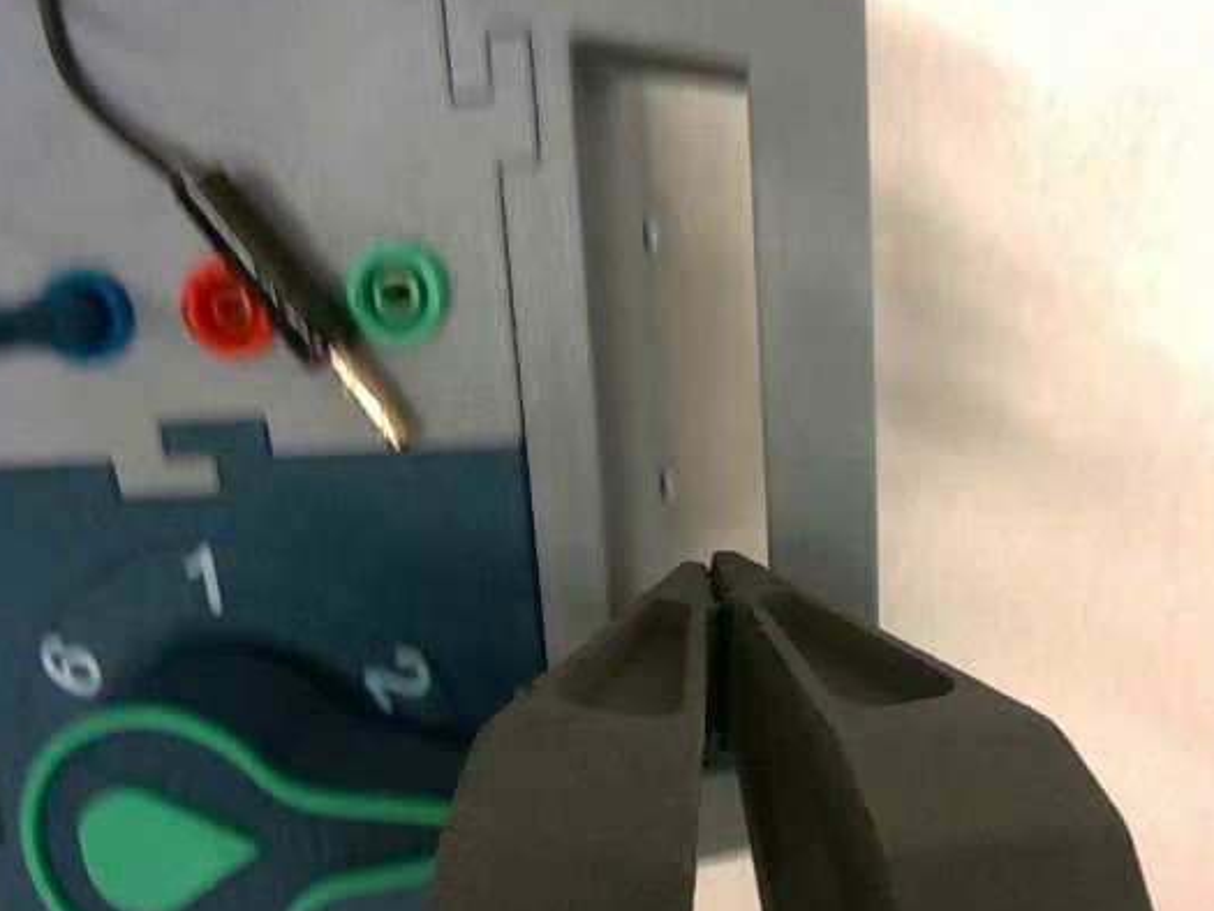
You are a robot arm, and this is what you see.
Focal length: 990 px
1. If the wrist camera were aimed at the blue plug, which way should it pan to aim at the green socket, right or left?
Right.
2. Suppose the image is rotated so its right edge becomes the top edge. Would the green socket be below or above the blue plug?
Above.
3. If the green knob were knocked straight sideways toward the closer of the photo's left and right edges, which edge would it head for, right or left?
Left.
4. If the photo were flipped upside down, which of the green socket or the green knob would end up nearer the top edge?
The green knob.
